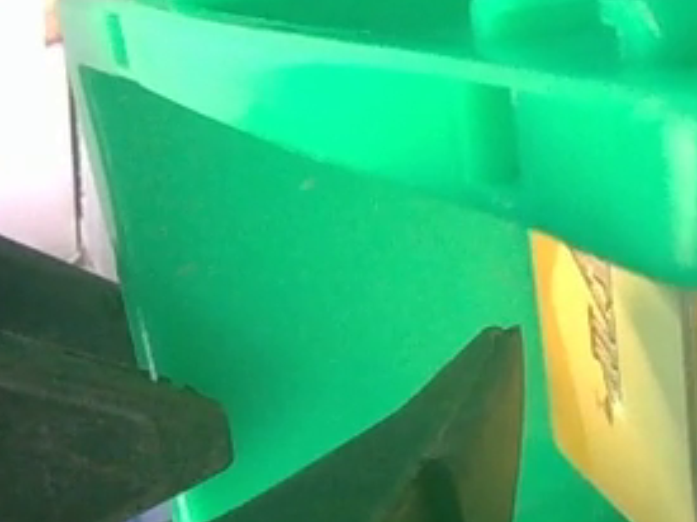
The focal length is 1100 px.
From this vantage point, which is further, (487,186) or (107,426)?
(107,426)

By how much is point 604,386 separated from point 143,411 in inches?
2.75

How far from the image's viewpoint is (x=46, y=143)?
67.7 cm

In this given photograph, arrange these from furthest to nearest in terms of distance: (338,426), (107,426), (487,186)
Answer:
1. (338,426)
2. (107,426)
3. (487,186)

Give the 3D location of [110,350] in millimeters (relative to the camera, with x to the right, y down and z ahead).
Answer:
(-37, 14, 197)

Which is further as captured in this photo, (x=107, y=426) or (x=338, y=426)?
(x=338, y=426)

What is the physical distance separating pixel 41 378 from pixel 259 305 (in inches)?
1.28

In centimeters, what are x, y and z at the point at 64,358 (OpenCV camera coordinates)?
(-3.7, 1.3, 16.3)

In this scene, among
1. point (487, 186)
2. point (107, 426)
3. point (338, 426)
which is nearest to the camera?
point (487, 186)

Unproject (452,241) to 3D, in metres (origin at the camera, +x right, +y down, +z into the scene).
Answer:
(0.017, -0.003, 0.182)

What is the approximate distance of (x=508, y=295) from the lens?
190 millimetres

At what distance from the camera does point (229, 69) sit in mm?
112

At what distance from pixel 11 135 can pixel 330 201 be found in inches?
20.55

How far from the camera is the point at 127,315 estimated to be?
0.581 ft

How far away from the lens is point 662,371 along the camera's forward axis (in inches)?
6.34

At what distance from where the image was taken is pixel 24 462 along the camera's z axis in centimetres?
16.2

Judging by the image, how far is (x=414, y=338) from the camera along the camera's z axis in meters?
0.186

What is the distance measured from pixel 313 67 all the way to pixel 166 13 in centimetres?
3.6

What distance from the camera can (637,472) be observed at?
0.175 meters

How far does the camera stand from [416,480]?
0.306 ft

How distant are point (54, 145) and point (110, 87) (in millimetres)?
540

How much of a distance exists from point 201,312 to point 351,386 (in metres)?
0.028
